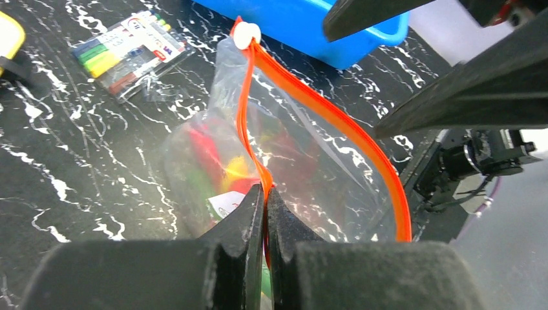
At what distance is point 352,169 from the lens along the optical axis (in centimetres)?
46.6

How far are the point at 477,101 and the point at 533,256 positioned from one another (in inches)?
24.45

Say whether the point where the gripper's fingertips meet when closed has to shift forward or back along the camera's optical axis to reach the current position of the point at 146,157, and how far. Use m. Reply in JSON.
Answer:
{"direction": "forward", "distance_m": 0.228}

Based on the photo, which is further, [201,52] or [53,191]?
[201,52]

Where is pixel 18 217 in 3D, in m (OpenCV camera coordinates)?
(-0.286, 0.069, 0.315)

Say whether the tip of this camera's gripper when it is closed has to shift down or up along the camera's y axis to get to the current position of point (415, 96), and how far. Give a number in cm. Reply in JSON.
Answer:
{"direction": "up", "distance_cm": 4.5}

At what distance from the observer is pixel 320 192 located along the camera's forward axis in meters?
0.44

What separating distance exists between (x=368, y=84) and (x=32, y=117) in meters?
0.54

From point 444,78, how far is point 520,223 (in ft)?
2.06

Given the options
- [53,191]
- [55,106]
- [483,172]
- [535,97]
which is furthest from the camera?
[483,172]

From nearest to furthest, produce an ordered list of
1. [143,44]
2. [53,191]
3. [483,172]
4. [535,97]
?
[535,97], [53,191], [143,44], [483,172]

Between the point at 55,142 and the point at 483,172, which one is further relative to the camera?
the point at 483,172

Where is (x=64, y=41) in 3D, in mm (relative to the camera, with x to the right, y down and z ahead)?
(-292, -167, 395)

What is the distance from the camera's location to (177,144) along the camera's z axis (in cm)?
39.3

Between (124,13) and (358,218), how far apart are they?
19.38 inches

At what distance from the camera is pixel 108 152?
0.36 meters

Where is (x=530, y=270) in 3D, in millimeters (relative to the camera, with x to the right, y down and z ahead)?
(485, 210, 513)

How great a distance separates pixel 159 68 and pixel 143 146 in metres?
0.12

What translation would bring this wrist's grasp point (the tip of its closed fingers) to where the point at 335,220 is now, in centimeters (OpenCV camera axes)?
(10.5, 7.8, 28.1)

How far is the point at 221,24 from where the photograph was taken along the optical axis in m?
0.48

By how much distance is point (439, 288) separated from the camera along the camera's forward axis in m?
0.03

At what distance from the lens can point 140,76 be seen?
40.1cm

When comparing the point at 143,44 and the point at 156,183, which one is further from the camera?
the point at 143,44

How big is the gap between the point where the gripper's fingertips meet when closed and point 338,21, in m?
0.11

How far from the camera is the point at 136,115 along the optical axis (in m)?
0.39

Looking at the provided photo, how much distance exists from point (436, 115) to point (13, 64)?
447 millimetres

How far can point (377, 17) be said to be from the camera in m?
0.17
